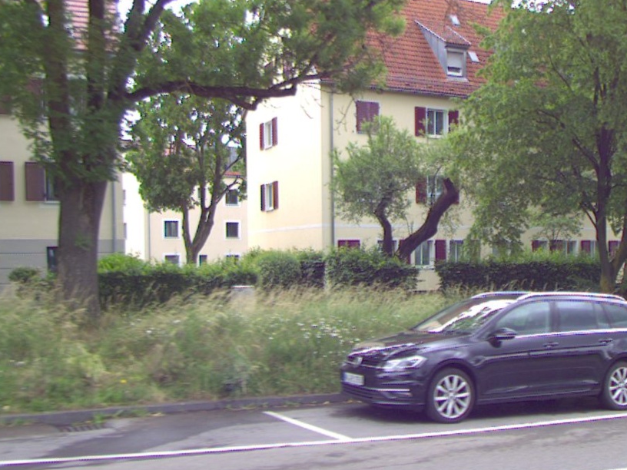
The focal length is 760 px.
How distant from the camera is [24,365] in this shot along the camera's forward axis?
10399mm

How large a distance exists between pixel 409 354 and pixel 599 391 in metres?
2.79

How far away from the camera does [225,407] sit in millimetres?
9337

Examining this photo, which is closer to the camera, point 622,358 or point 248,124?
point 622,358

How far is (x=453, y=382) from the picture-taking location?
8.60 meters

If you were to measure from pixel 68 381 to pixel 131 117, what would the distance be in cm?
653

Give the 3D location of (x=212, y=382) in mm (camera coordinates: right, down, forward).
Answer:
(-1272, 1798, 9546)

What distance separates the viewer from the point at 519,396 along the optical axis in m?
10.0

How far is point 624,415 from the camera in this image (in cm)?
869

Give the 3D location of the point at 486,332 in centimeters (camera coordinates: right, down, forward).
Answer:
(207, 113, 886)

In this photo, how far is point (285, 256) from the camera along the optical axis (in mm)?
27989

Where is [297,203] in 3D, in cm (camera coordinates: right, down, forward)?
(-69, -130, 3414)

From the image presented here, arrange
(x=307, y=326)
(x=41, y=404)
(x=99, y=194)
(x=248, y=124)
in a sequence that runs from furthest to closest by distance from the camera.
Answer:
(x=248, y=124) > (x=99, y=194) > (x=307, y=326) > (x=41, y=404)

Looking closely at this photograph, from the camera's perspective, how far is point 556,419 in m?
8.35

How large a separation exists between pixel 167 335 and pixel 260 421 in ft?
10.2

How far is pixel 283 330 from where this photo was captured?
11.1m

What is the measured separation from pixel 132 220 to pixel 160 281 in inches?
1807

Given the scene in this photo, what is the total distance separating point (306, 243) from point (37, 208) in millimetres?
11400

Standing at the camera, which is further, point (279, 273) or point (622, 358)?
point (279, 273)

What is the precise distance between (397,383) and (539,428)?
1605mm

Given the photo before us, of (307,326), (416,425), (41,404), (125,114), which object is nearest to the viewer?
(416,425)

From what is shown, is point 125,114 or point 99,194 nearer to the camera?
point 125,114

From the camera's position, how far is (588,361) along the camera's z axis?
31.0ft
